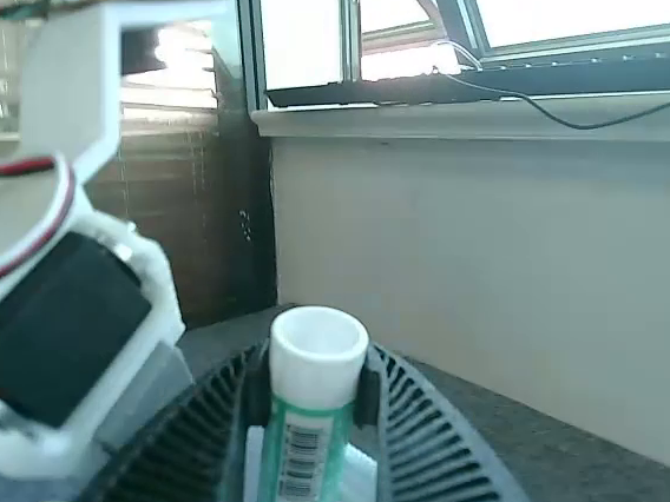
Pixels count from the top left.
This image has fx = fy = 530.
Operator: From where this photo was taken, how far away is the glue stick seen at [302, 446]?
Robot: Somewhere near 11.8 cm.
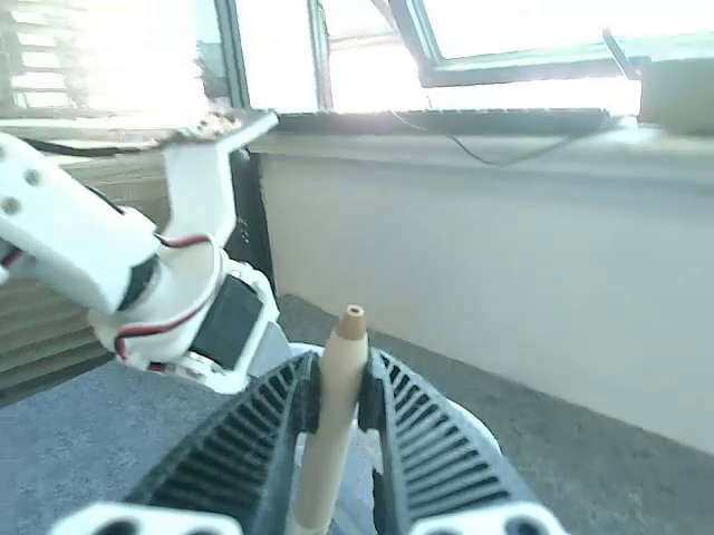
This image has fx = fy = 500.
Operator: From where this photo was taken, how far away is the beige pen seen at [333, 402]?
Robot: Somewhere near 12.1 cm.
